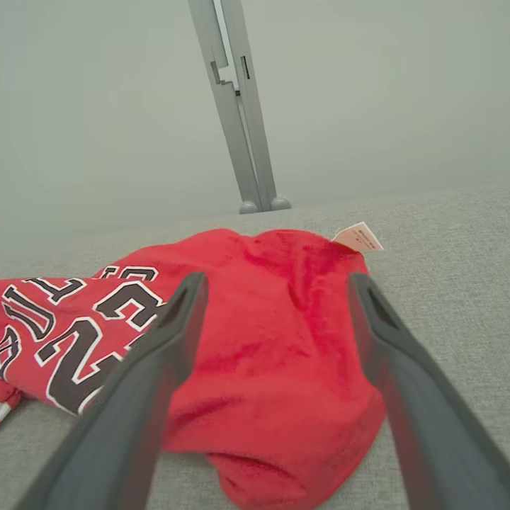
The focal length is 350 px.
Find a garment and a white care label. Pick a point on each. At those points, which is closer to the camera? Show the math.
Garment: at (275, 404), depth ≈ 17.1 cm
White care label: at (358, 238), depth ≈ 24.5 cm
Depths: 17.1 < 24.5
Closer to the camera: garment
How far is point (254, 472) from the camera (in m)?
0.159
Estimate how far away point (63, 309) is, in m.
0.249
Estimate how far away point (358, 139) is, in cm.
62.2
